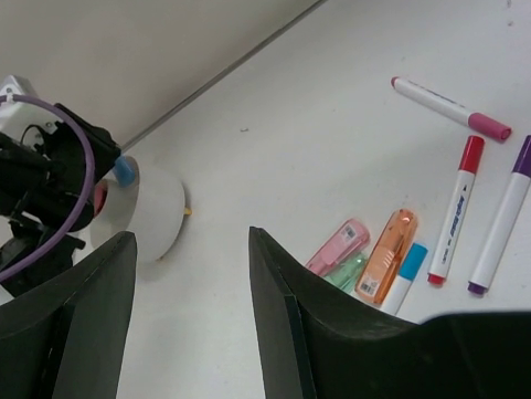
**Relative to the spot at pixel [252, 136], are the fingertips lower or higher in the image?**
lower

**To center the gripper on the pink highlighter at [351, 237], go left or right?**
right

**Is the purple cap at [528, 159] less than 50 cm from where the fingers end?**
yes

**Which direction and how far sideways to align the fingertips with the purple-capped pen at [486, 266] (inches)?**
right 8.2 in

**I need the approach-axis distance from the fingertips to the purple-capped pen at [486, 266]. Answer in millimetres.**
72 mm

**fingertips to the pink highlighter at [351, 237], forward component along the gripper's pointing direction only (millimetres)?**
139 mm

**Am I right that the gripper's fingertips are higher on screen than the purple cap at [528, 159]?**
no

